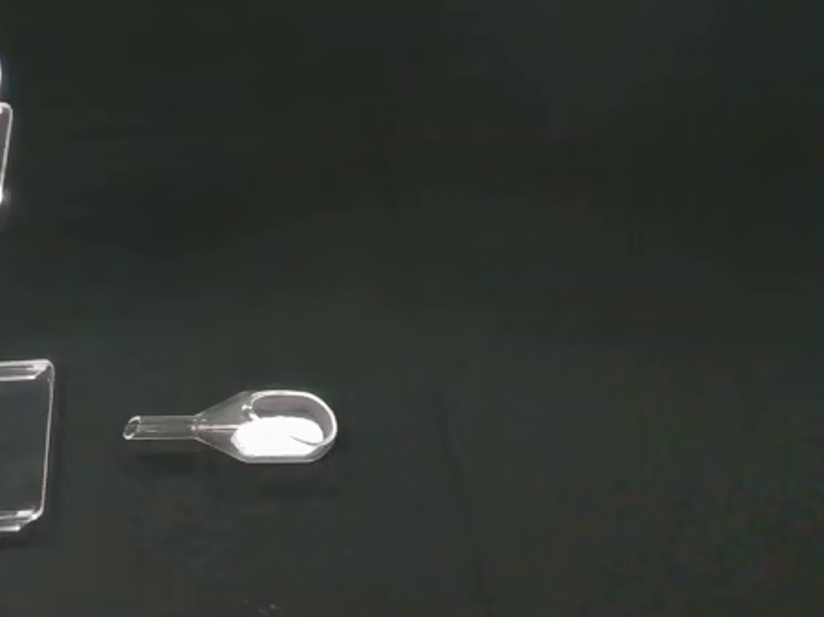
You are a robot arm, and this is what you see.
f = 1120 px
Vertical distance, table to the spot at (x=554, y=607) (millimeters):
0
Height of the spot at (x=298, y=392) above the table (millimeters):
17
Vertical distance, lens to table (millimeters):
470
